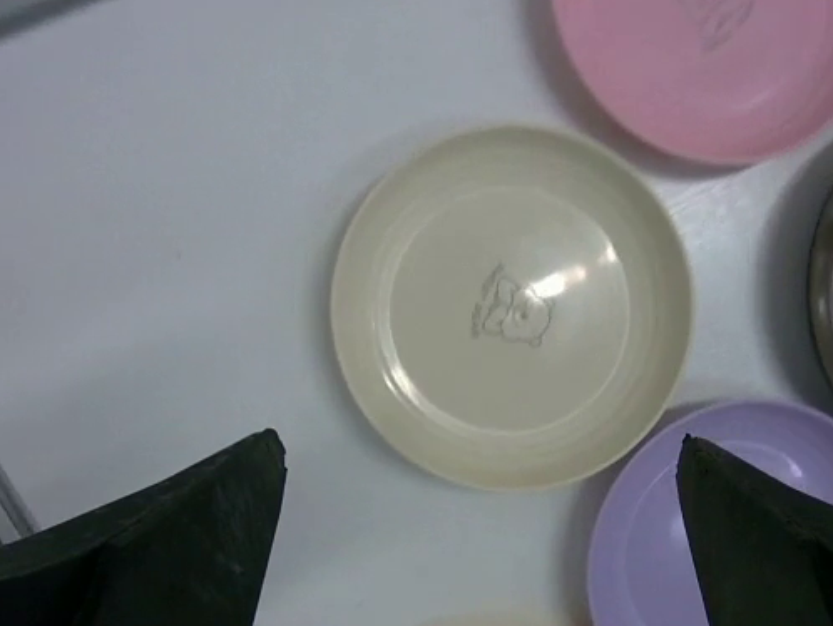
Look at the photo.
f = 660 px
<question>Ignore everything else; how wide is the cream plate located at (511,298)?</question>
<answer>200 millimeters</answer>
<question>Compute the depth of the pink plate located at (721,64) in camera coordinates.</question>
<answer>380 millimeters</answer>
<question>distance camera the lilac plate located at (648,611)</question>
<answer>398 millimeters</answer>
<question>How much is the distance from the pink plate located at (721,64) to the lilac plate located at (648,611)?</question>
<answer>328 millimeters</answer>
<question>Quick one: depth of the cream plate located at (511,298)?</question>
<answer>373 millimeters</answer>
